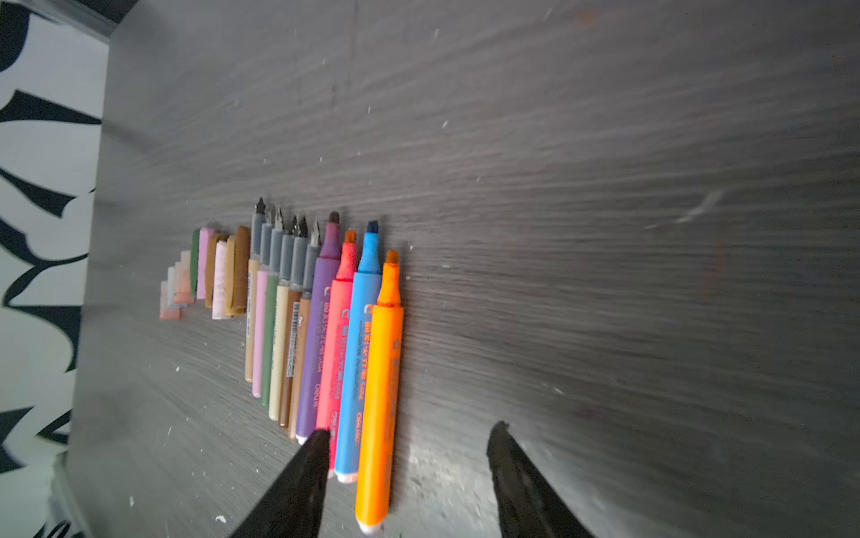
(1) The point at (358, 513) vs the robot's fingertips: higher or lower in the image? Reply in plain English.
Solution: In the image, the point at (358, 513) appears lower than the robot's fingertips.
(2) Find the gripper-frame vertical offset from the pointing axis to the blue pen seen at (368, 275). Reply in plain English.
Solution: In the end effector frame, the vertical misalignment between the approach axis and the blue pen seen at (368, 275) is 1.8 centimetres up.
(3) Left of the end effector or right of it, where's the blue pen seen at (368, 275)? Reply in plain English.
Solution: The lateral correction needed for the blue pen seen at (368, 275) is to the left.
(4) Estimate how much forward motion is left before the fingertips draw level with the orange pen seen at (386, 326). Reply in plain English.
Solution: The forward distance from the fingertips along the gripper's axis to the orange pen seen at (386, 326) is 5.5 centimetres.
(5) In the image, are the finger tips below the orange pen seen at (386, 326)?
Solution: Yes.
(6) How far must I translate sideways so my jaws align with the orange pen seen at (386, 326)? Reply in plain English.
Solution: In the left-right direction, the orange pen seen at (386, 326) is displaced from the claw by 1.1 centimetres to the left.
